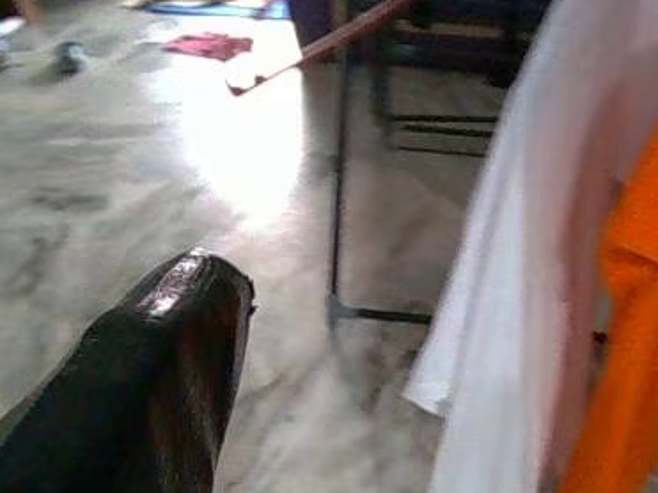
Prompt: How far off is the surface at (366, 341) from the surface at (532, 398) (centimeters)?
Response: Roughly 63.1 cm

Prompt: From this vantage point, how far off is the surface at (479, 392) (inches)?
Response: Roughly 22.8 in

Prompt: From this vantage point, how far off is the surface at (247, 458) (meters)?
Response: Roughly 1.015 m

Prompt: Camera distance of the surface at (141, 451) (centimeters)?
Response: Roughly 6.9 cm

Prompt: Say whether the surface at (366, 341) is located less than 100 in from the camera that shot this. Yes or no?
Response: Yes

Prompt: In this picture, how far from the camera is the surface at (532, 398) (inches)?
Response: Roughly 23.0 in

